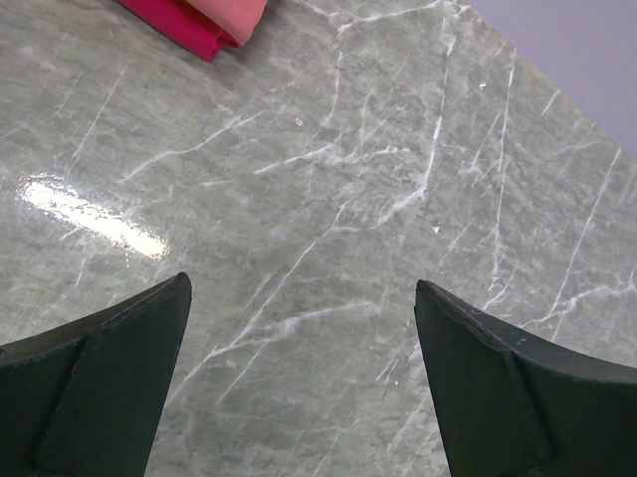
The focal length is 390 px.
* **distance camera to the spot at pixel (224, 242):** 31.0 cm
* **the spot at pixel (522, 346) vs the spot at pixel (618, 109) nearer:** The spot at pixel (522, 346)
* **depth at the spot at pixel (618, 87):** 50.2 cm
